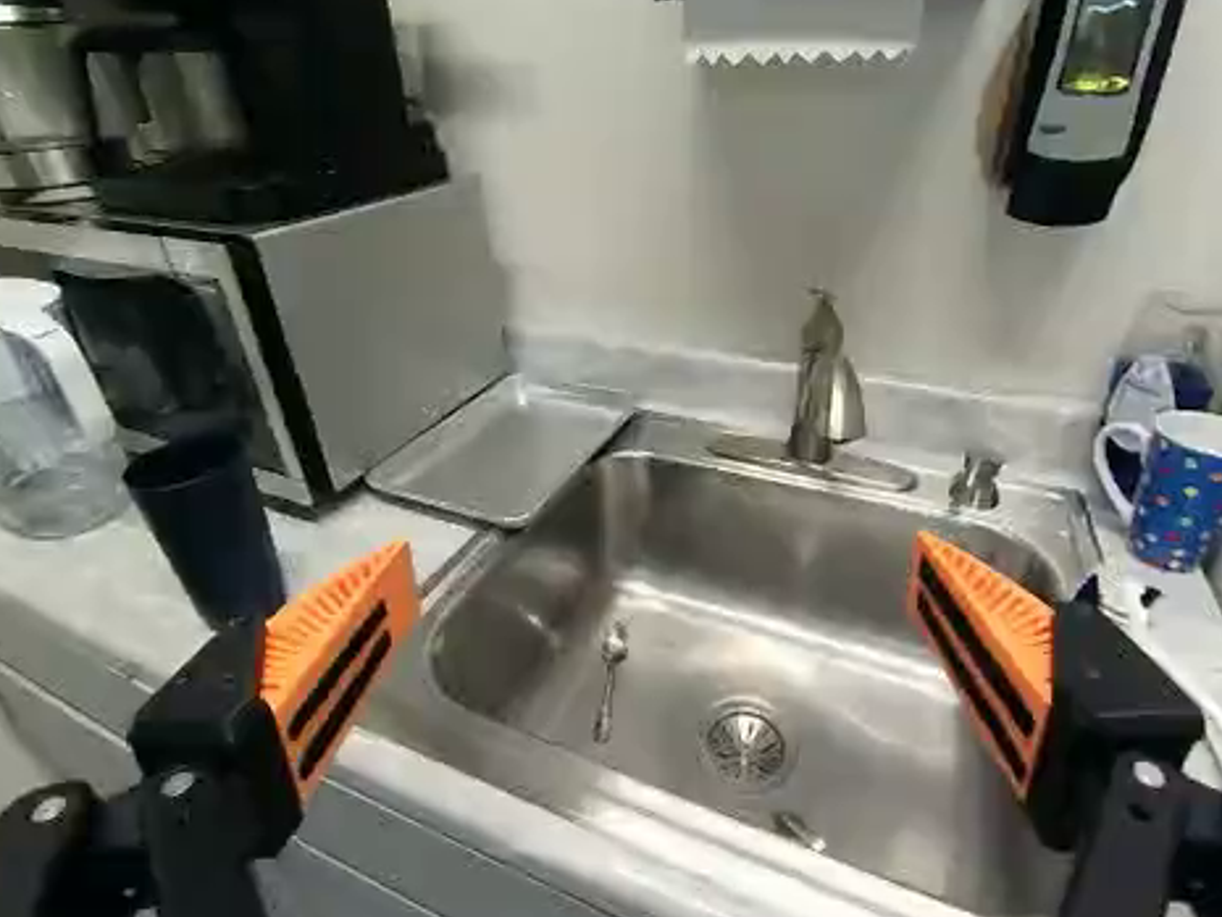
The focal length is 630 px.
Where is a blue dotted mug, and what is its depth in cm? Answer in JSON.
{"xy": [1199, 492], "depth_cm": 56.1}
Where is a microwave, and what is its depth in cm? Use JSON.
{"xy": [392, 335], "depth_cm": 74.4}
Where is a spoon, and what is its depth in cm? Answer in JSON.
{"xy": [611, 679], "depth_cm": 75.1}
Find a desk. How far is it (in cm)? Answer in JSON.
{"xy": [82, 589], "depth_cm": 61.0}
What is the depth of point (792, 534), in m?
0.75
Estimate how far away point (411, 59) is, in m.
0.83
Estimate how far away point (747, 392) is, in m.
0.84
